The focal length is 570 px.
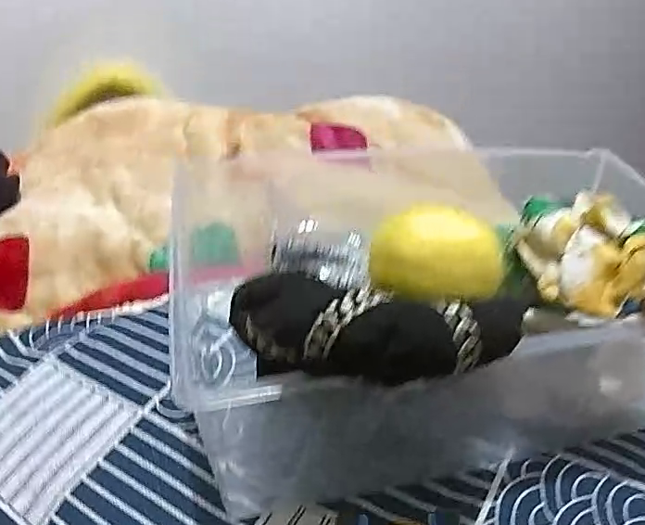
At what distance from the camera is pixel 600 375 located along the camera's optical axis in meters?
0.190

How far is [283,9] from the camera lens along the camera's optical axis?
4.654 ft

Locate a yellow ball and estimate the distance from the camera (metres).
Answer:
[436, 252], 0.184 metres

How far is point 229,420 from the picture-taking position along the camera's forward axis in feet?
0.523

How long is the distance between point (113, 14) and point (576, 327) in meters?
1.433

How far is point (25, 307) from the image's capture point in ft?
1.712

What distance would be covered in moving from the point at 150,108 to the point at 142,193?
173 millimetres

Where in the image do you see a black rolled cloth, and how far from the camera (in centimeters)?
(383, 338), 14.0 centimeters

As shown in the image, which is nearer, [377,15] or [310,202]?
[310,202]

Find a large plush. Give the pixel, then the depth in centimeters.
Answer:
(99,190), 65.0 centimeters

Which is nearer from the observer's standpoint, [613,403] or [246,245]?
[613,403]

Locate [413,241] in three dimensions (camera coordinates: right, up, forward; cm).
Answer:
(3.0, 0.7, 18.6)

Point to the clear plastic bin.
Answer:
[494, 426]

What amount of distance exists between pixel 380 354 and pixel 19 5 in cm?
148.0

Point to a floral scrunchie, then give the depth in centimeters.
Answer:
(621,264), 18.3 centimeters

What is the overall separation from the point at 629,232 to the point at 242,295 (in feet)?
0.472

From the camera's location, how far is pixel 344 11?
1466 millimetres

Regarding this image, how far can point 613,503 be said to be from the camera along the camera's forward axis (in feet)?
0.642

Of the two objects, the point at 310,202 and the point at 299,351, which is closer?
the point at 299,351

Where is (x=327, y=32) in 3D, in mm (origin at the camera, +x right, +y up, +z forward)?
(-3, 637, 1481)

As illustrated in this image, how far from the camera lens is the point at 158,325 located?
0.294m

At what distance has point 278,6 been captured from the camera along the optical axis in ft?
4.621
